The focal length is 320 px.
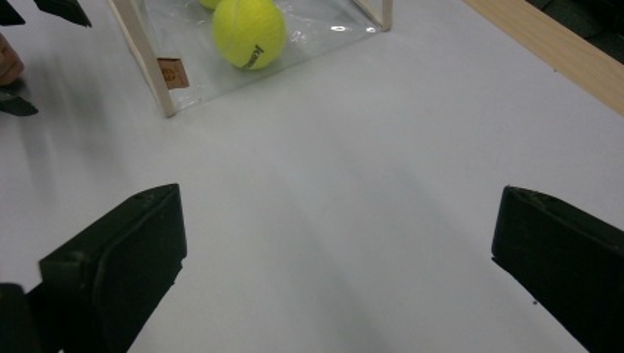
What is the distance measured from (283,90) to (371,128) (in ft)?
0.300

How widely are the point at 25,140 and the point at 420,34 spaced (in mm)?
390

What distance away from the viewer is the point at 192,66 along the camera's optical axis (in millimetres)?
319

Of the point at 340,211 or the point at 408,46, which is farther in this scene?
the point at 408,46

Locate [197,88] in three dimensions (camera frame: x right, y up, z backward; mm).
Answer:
(-107, 84, -304)

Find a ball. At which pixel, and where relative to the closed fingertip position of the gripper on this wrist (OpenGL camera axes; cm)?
(249, 30), offset (-6.0, 13.1, -15.4)

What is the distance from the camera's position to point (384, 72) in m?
0.312

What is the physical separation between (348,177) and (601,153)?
21.3 centimetres

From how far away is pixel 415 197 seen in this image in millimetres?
246

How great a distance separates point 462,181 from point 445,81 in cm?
10.9

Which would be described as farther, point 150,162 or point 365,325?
point 150,162

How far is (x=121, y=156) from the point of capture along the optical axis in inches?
10.52

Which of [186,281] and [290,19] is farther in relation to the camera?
[290,19]

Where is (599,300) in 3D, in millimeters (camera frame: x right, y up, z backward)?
(58, -25, -64)

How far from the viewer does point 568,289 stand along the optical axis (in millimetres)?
70

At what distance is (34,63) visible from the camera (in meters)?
0.322

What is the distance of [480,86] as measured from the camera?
301 mm

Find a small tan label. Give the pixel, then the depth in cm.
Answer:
(174, 72), 25.5 cm

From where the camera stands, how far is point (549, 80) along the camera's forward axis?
0.304m
